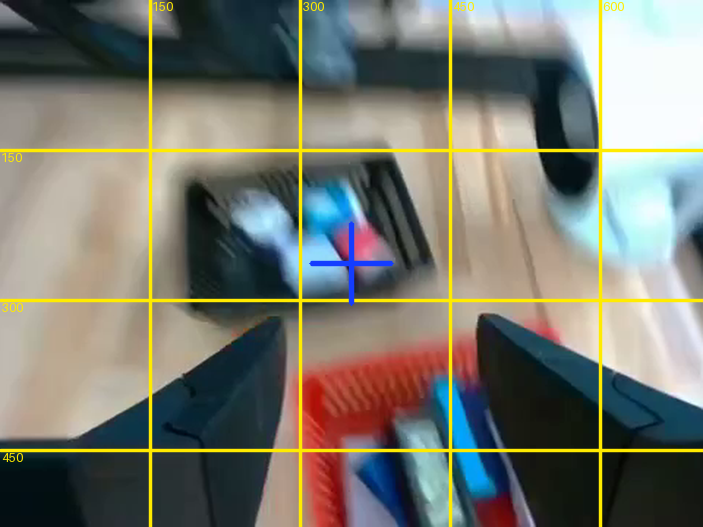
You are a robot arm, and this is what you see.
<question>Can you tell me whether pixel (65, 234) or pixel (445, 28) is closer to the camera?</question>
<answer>pixel (65, 234)</answer>
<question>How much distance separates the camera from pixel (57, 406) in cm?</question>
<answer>29.0</answer>
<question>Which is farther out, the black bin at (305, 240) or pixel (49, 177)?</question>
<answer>pixel (49, 177)</answer>
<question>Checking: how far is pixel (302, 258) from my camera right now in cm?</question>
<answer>31.7</answer>
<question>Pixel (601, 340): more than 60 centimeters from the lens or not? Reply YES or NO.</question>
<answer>NO</answer>
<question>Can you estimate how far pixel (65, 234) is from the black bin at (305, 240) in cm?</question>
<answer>18.8</answer>
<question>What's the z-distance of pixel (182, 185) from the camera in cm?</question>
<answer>32.4</answer>
